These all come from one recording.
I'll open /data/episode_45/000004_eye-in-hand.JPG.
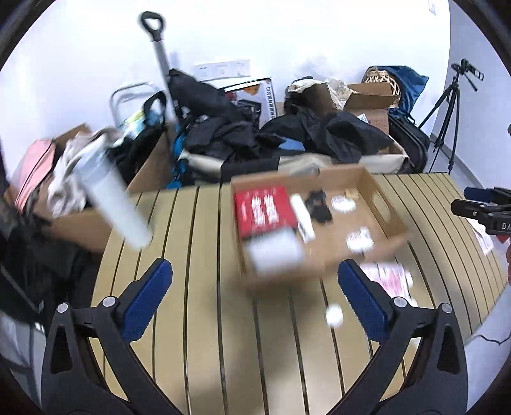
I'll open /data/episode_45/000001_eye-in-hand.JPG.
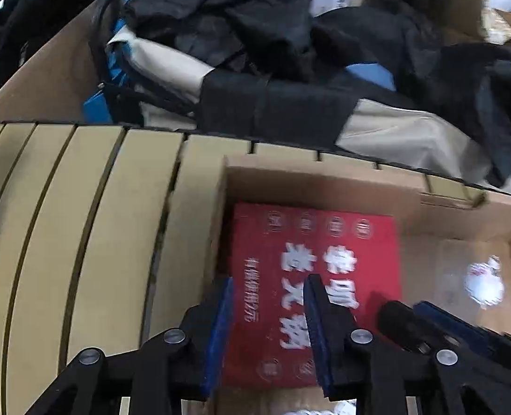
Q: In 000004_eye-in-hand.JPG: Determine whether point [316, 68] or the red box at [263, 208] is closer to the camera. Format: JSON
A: {"result": "red box at [263, 208]"}
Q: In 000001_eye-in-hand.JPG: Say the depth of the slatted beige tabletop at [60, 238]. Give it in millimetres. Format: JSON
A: {"result_mm": 182}
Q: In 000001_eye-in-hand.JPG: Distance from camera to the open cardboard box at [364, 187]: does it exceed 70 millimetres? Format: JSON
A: {"result": true}
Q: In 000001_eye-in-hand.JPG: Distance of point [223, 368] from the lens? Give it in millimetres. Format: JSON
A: {"result_mm": 121}
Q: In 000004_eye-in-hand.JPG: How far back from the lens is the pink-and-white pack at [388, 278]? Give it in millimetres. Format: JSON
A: {"result_mm": 271}
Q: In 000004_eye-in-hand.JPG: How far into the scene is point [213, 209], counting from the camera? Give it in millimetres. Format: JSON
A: {"result_mm": 431}
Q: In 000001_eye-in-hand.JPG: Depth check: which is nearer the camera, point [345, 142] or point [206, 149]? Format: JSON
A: {"result": "point [206, 149]"}
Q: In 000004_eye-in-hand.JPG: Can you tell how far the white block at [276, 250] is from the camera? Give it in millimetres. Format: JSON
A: {"result_mm": 307}
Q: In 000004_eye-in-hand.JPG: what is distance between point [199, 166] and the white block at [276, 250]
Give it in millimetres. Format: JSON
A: {"result_mm": 372}
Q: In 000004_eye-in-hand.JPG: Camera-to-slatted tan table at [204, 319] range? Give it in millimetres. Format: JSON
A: {"result_mm": 269}
